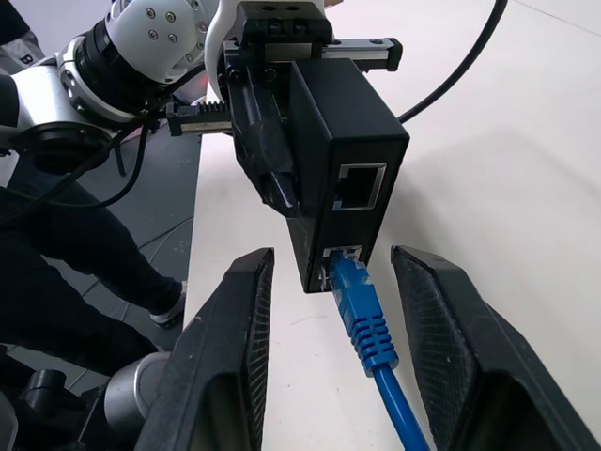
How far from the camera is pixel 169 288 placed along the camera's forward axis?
1.101 m

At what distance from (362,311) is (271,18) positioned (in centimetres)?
10.5

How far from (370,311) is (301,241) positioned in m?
0.035

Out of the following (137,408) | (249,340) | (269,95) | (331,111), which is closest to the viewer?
(249,340)

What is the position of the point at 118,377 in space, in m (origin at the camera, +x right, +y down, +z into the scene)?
(-0.178, 0.153, 0.370)

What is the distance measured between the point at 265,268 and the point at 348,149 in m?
0.037

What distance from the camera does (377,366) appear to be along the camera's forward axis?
3.52 inches

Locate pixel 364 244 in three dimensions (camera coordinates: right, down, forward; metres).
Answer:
(0.022, 0.006, 0.119)

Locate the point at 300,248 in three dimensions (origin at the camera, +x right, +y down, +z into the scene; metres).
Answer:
(0.001, 0.008, 0.131)

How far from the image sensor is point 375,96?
0.352 feet

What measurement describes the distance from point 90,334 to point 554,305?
2.863ft

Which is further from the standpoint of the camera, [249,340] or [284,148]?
[284,148]

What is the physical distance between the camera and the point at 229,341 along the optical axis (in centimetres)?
6.2

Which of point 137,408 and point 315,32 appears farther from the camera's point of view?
point 137,408

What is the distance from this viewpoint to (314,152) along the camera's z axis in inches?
4.11

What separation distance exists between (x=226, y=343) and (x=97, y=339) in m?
0.902

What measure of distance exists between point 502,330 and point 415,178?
218mm

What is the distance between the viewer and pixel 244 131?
0.408 feet

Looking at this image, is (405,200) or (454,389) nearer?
(454,389)

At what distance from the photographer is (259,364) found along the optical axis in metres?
0.070

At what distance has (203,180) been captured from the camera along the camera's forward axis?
1.173 feet

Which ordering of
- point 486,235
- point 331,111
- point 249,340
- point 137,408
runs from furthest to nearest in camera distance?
point 137,408, point 486,235, point 331,111, point 249,340

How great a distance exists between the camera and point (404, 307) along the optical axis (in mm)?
93
